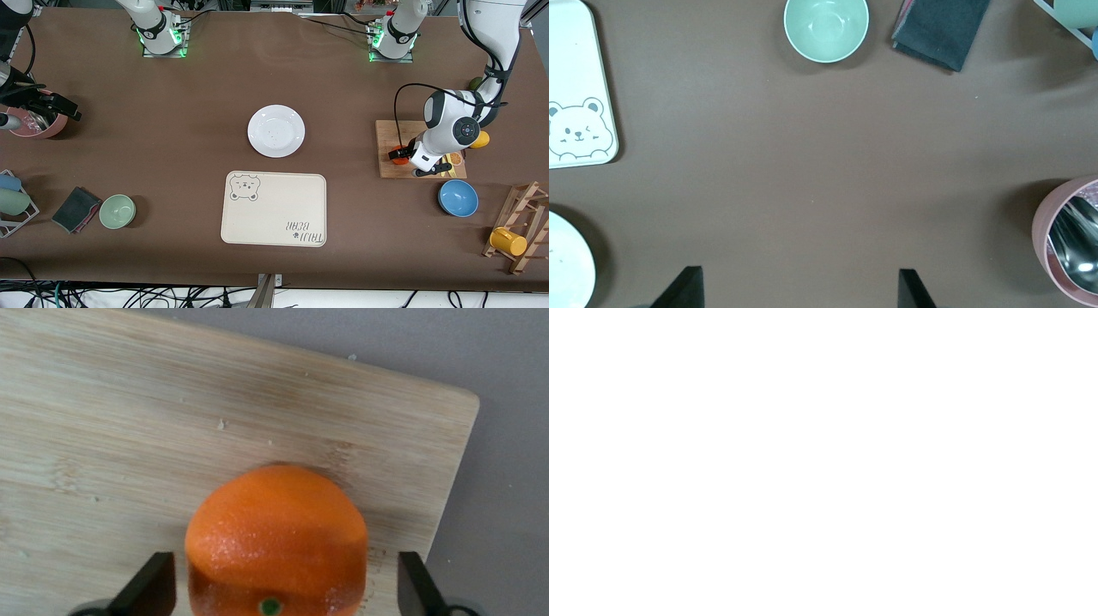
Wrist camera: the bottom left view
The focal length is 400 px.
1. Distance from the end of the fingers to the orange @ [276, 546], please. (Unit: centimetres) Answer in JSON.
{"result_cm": 3.4}
